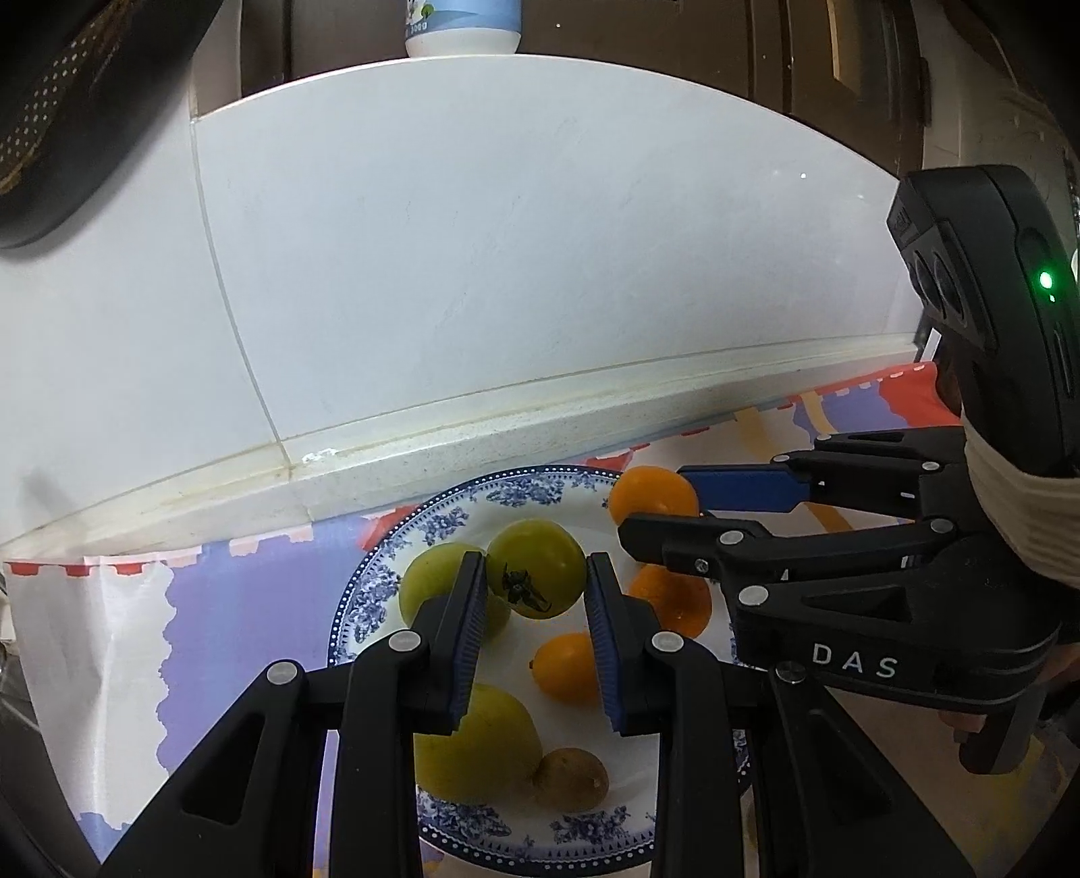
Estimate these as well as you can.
Suppose the large orange at pixel 680,598 and the green fruit at pixel 534,562 traded spots. Would the large orange at pixel 680,598 then be nearer the camera than the green fruit at pixel 534,562?
=> yes
Suppose someone stood far beyond both objects, looking straight back toward the camera. Which would be farther from them, the large orange at pixel 680,598 or the green fruit at pixel 534,562?
=> the green fruit
